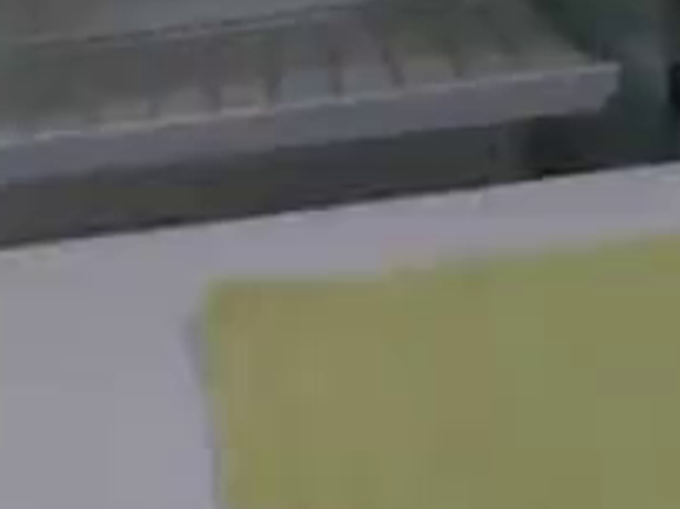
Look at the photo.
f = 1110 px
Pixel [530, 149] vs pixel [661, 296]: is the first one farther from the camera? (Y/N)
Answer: Y
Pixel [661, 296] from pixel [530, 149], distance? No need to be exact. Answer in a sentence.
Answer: The estimated distance from pixel [530, 149] to pixel [661, 296] is 0.9 meters.
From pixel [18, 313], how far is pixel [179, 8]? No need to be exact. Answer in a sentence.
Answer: Pixel [18, 313] and pixel [179, 8] are 0.9 meters apart.
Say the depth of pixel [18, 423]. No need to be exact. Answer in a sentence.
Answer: Along the camera's viewing axis, pixel [18, 423] is 0.4 meters out.
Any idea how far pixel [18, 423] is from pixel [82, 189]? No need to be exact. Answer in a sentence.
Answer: Measured in 3D, the distance from pixel [18, 423] to pixel [82, 189] is 1.0 meters.
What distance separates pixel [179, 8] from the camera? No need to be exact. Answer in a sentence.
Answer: From the viewpoint of this photo, pixel [179, 8] is 1.3 meters away.
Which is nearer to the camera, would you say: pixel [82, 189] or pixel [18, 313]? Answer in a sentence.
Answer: Of pixel [82, 189] and pixel [18, 313], the lower depth value goes to pixel [18, 313].
